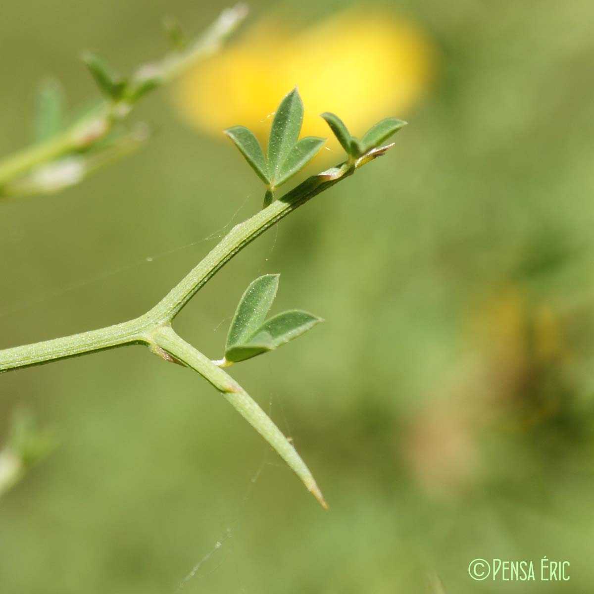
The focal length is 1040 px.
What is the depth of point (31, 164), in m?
0.09
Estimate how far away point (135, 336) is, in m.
0.07
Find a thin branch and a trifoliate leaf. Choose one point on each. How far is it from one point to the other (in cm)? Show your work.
Thin branch: pixel (237, 402), depth ≈ 6.9 cm
Trifoliate leaf: pixel (284, 131), depth ≈ 7.6 cm
Difference in the image plane ≈ 1.9 cm
Depth difference = 7.6 - 6.9 = 0.7 cm
Straight-line distance = sqrt(difference in the image plane^2 + depth difference^2) = sqrt(1.9^2 + 0.7^2) = 2.0 cm
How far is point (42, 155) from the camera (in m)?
0.09
